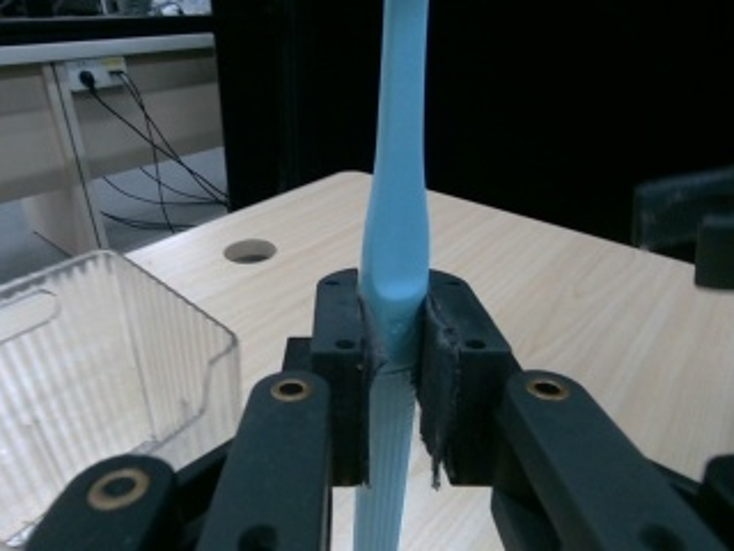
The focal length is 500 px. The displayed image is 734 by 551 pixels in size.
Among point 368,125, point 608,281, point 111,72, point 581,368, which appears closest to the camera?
point 581,368

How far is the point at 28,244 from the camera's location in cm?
195.5

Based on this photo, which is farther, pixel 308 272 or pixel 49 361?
pixel 308 272

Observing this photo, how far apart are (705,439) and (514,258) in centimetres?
21.7

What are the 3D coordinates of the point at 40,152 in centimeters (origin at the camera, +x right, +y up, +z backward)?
(-96.6, 36.3, -142.7)

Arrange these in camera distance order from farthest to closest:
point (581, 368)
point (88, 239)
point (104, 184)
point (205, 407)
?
point (104, 184) → point (88, 239) → point (581, 368) → point (205, 407)

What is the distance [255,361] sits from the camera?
333 mm

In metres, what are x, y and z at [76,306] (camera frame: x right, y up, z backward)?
(-0.130, -0.014, -0.217)

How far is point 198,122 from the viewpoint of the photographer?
1704mm

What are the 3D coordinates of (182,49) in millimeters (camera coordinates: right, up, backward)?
(-578, 707, -1531)

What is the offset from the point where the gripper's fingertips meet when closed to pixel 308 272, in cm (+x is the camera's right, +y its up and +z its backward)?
(-5.7, 1.1, -32.4)

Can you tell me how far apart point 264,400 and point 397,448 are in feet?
0.123

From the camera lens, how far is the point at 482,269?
447 millimetres

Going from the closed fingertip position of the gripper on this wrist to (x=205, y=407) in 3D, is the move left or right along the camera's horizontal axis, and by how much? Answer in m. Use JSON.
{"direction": "left", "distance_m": 0.064}

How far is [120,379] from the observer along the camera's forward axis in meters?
0.246

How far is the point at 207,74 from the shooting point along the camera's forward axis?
1.651m

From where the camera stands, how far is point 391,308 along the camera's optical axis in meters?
0.086

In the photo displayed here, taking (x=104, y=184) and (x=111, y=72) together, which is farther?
(x=104, y=184)

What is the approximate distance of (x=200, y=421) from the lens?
0.587 ft

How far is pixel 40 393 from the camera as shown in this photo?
21.4 cm

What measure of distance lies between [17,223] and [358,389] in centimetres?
253.6

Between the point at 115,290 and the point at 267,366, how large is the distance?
0.417 ft

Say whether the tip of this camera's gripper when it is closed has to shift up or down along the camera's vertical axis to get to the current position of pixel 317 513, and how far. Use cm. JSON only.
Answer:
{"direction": "down", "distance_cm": 1.6}

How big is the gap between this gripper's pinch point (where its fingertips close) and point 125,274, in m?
0.154

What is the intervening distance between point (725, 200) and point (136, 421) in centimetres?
28.7

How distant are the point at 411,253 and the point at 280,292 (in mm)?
333

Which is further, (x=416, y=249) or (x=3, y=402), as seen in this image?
(x=3, y=402)
